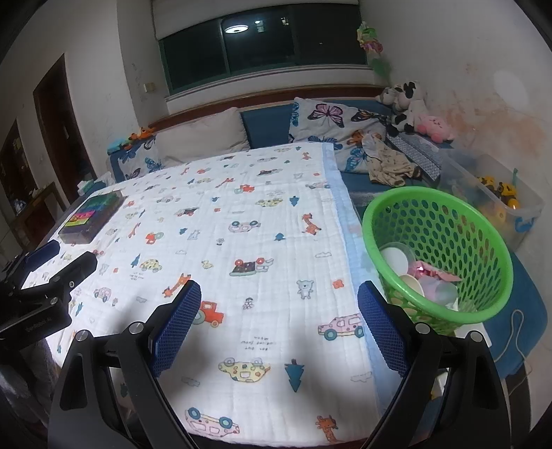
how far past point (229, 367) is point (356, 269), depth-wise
Around 70 millimetres
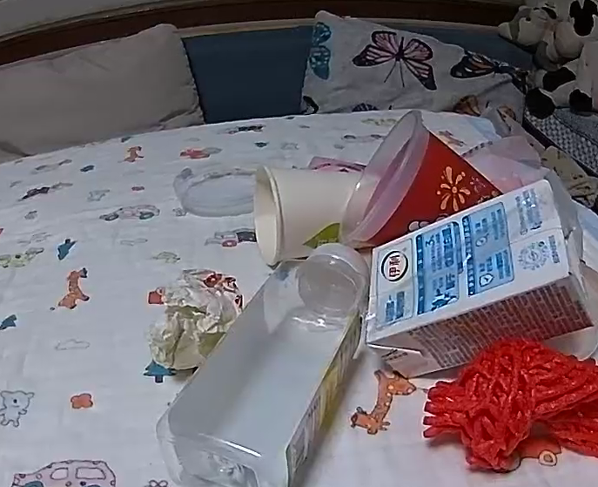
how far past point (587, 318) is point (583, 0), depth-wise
Around 994 millimetres
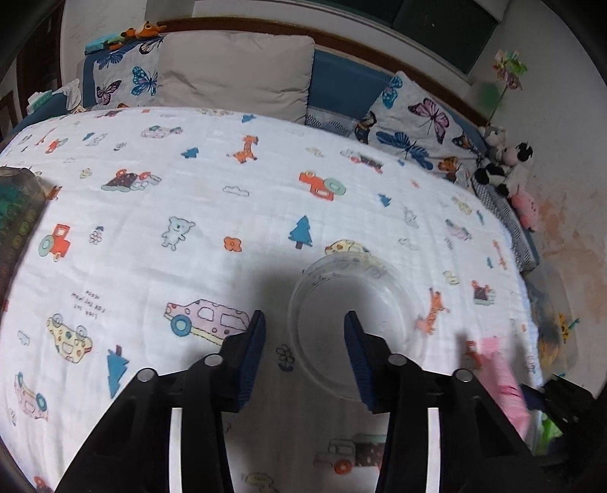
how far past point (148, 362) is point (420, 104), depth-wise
Around 595 millimetres
